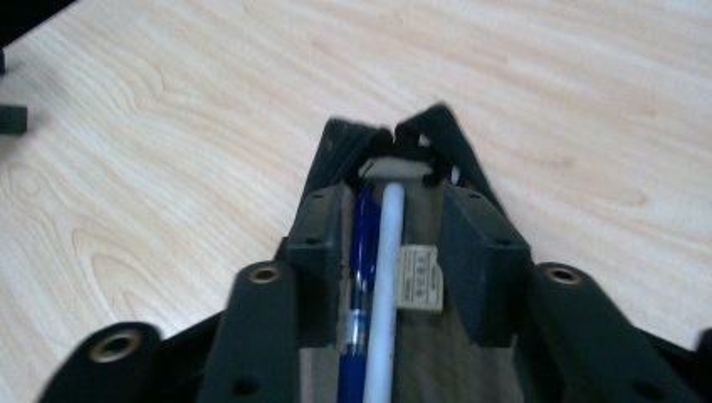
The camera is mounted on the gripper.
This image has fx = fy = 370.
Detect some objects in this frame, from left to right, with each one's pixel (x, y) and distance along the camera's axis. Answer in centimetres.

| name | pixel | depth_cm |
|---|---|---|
| black plastic part | [116, 363] | 6.7 |
| black plastic part | [254, 356] | 6.6 |
| black plastic part | [314, 237] | 10.2 |
| blue pen | [365, 224] | 20.5 |
| black plastic part | [482, 259] | 9.8 |
| black plastic part | [598, 356] | 6.4 |

